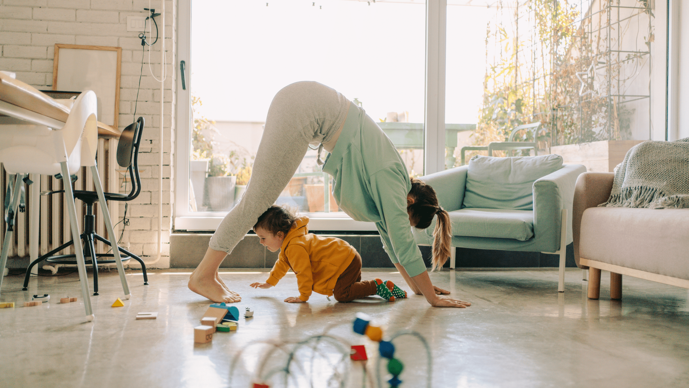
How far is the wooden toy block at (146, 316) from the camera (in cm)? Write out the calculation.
Opposite edges: (136, 315), (157, 315)
Physical size ≈ 7.7 cm
Size in pixels = 157 - 136 = 21 px
Focal length ≈ 440 px
Depth = focal length × physical size / size in pixels = 440 × 7.7 / 21 = 161.3 cm
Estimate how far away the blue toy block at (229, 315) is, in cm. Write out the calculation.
Opposite edges: (209, 306), (238, 311)
Physical size ≈ 10.2 cm
Size in pixels = √((238 - 209)² + (311 - 306)²) = 29 px
Depth = focal length × physical size / size in pixels = 440 × 10.2 / 29 = 154.8 cm
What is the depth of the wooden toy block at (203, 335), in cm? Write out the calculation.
Opposite edges: (193, 332), (213, 332)
Physical size ≈ 5.8 cm
Size in pixels = 213 - 193 = 20 px
Depth = focal length × physical size / size in pixels = 440 × 5.8 / 20 = 127.6 cm
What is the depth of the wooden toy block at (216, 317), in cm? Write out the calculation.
Opposite edges: (200, 322), (227, 309)
Physical size ≈ 10.1 cm
Size in pixels = √((227 - 200)² + (322 - 309)²) = 30 px
Depth = focal length × physical size / size in pixels = 440 × 10.1 / 30 = 148.1 cm
